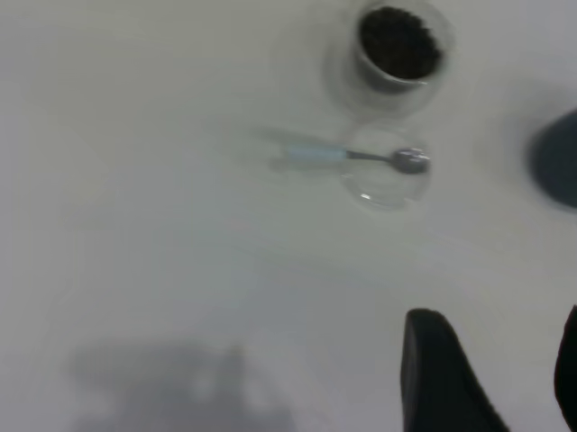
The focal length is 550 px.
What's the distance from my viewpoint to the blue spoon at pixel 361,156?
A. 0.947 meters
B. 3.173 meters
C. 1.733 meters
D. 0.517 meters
D.
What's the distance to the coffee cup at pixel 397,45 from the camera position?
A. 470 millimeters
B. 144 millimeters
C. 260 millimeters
A.
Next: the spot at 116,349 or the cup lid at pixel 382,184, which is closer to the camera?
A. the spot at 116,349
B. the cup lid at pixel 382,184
A.
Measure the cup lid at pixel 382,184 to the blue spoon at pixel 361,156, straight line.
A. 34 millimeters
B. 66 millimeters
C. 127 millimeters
A.
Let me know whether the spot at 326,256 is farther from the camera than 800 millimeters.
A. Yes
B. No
B.
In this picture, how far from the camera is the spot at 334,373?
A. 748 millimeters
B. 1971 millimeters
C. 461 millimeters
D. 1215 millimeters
C.
